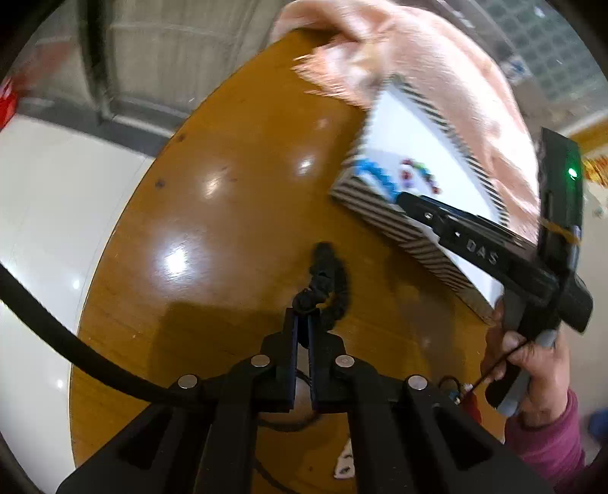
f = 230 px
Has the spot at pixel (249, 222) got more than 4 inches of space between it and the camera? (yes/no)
Yes.
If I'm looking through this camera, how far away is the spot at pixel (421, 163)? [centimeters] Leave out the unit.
24.9
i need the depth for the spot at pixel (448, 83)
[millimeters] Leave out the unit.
224
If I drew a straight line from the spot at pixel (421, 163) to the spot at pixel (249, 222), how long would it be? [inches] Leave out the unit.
8.9
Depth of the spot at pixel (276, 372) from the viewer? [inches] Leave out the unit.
3.0
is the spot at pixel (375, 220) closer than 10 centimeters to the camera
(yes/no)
No.
